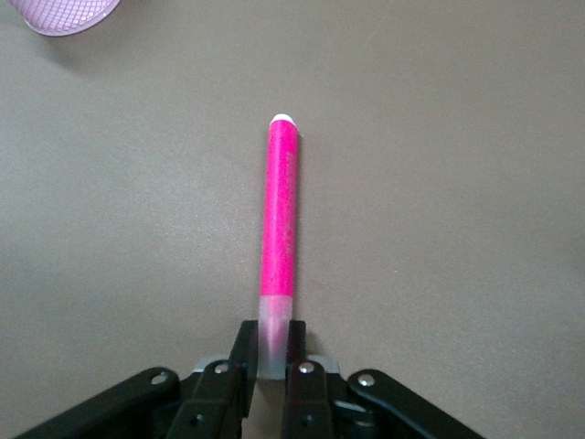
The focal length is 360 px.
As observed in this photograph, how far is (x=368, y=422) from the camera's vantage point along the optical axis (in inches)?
4.16

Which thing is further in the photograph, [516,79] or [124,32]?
[124,32]

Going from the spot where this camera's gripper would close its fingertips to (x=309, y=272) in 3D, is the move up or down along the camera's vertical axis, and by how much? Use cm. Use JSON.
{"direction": "up", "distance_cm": 3.9}

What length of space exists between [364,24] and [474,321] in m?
0.183

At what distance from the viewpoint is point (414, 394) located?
0.104 m

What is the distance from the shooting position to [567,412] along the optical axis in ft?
0.454

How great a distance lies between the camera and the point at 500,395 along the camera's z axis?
0.470 feet

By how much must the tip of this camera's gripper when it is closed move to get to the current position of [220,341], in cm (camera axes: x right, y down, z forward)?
(-2.5, -0.7, 0.2)

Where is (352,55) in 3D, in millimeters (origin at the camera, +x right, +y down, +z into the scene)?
(35, -101, 212)

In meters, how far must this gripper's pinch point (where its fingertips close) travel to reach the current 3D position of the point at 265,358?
0.014

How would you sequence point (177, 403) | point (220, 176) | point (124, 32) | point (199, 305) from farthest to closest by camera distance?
point (124, 32) → point (220, 176) → point (199, 305) → point (177, 403)

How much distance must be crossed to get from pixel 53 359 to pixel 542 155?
0.263 m

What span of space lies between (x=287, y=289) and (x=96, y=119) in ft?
0.553

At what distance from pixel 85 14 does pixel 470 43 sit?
256 mm

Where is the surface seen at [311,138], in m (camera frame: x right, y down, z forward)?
(0.009, -0.047, 0.197)

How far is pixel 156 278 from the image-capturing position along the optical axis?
0.181 metres

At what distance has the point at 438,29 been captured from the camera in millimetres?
210

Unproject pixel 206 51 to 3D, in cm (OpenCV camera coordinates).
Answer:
(-5.8, -11.2, 23.0)

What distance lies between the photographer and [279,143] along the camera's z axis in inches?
7.05

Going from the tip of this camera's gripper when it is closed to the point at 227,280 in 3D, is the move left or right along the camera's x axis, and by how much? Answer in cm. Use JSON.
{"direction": "left", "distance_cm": 2.3}

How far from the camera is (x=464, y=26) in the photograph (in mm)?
208

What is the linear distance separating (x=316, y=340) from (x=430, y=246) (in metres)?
0.069

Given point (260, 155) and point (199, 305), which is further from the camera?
point (260, 155)

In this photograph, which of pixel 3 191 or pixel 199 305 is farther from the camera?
pixel 3 191

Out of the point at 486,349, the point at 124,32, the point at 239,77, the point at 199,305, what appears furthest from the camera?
the point at 124,32

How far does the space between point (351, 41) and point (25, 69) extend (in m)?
0.227

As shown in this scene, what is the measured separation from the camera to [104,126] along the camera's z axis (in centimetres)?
22.0
